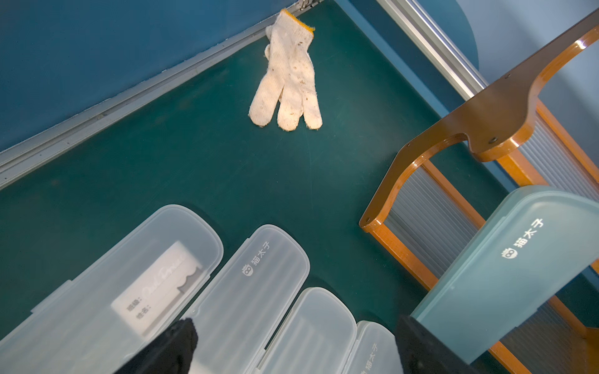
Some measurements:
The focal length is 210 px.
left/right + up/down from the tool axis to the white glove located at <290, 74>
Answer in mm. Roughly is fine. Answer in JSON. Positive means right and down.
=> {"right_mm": -8, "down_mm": -106}
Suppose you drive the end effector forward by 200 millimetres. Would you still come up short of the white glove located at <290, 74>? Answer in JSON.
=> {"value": true}
